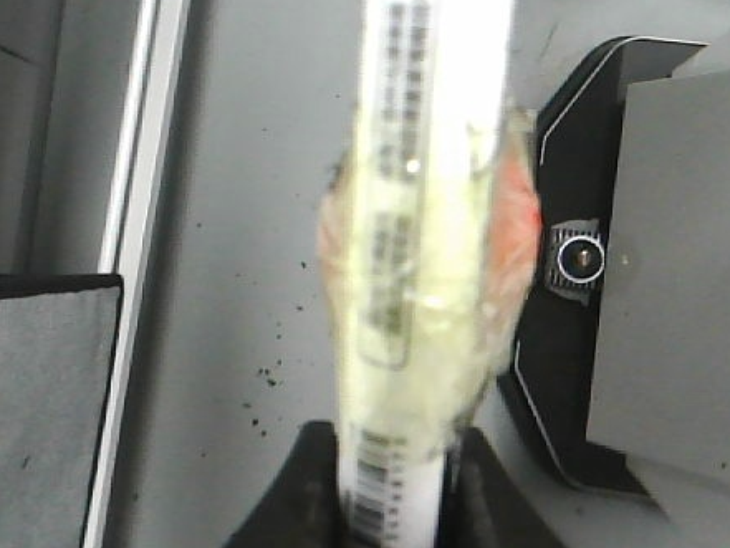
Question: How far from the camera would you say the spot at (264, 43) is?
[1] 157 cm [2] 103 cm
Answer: 2

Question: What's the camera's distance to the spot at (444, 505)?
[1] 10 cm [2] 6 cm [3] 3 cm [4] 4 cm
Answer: 1

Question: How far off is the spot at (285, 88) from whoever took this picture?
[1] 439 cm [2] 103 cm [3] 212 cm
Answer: 2

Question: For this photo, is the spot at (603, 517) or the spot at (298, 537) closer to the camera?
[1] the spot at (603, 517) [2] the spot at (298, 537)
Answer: 2

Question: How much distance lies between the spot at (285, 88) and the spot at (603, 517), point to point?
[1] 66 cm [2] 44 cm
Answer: 1

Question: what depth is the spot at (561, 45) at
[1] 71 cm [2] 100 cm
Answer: 2

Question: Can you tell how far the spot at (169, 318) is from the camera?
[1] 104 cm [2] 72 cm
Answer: 1

